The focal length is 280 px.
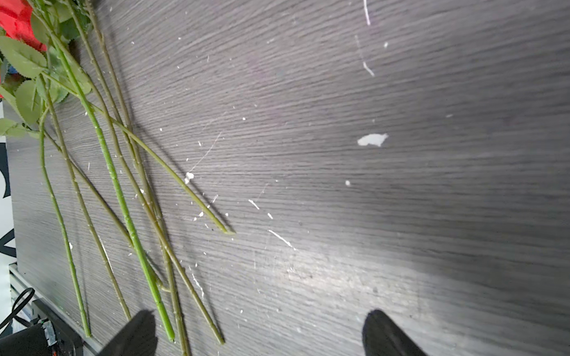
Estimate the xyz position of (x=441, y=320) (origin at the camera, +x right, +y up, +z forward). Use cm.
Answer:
(6.4, -5.5, 12.3)

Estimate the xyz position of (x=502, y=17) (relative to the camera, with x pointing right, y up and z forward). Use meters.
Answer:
(0.077, 0.054, 0.103)

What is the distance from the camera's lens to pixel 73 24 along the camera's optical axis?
0.887ft

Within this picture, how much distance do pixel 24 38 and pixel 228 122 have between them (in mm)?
302

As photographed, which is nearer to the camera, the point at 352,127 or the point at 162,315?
the point at 352,127

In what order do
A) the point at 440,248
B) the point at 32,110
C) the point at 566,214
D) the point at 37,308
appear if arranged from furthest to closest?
the point at 37,308 > the point at 32,110 > the point at 440,248 > the point at 566,214

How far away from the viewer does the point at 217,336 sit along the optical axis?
200mm

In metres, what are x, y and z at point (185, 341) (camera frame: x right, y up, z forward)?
(-0.082, -0.125, 0.225)

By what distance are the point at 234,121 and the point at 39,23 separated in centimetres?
28.6

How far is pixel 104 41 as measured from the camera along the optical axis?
0.260 meters

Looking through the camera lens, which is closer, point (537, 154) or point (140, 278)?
point (537, 154)

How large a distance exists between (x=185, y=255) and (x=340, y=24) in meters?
0.186

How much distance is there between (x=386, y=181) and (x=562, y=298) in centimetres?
6.5

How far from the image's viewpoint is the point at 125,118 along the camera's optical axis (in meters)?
0.241

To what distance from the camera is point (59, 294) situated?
0.396 meters

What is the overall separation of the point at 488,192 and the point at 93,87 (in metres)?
0.329

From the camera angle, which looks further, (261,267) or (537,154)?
(261,267)

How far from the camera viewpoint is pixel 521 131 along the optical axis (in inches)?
4.09

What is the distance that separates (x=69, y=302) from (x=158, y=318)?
237 mm

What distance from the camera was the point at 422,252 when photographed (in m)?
0.124

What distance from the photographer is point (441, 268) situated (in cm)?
12.1

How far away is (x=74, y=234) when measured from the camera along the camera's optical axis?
1.137 feet

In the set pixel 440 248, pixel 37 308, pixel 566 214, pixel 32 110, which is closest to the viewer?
pixel 566 214
